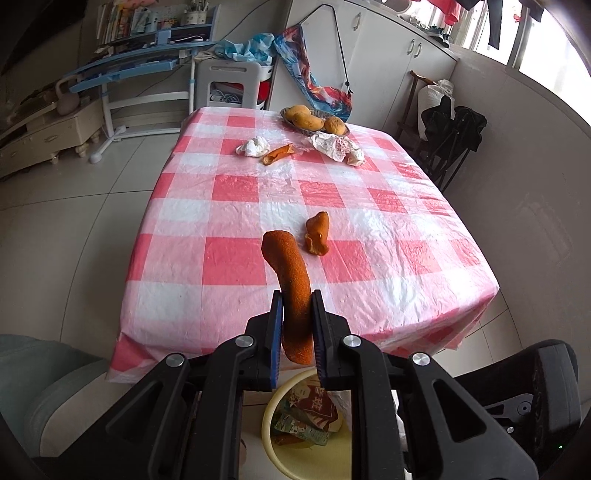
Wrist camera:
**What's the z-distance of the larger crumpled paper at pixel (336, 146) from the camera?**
35.1 cm

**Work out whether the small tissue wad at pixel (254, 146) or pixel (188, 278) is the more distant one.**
the small tissue wad at pixel (254, 146)

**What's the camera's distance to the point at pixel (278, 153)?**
32.4 cm

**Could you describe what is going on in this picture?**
A black two-jawed gripper holds a long, curved orange-brown object in front of a table with a red and white checked cover. On the table are smaller orange-brown pieces, crumpled white wads and a dish of yellowish-brown items. A blue desk, white cabinets and a window can be seen around the room.

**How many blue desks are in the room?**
There is one blue desk.

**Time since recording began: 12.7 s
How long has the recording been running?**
It has been running for 12.7 seconds.

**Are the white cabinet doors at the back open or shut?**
They are shut.

